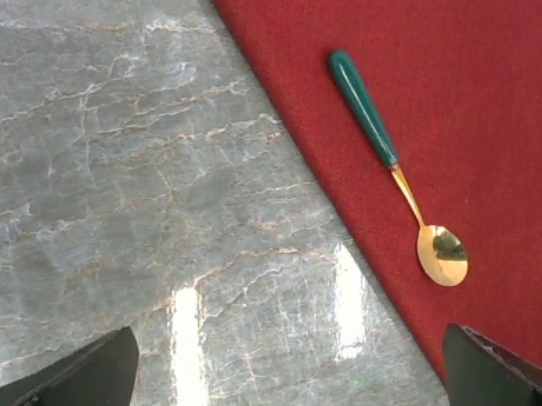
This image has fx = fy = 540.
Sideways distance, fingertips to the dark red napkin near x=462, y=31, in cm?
It comes to 13.0 cm to the right.
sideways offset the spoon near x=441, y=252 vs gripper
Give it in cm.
That's 11.0 cm to the right.
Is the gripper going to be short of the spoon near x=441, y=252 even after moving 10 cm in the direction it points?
yep
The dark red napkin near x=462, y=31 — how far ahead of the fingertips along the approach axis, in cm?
31.9 cm or so.
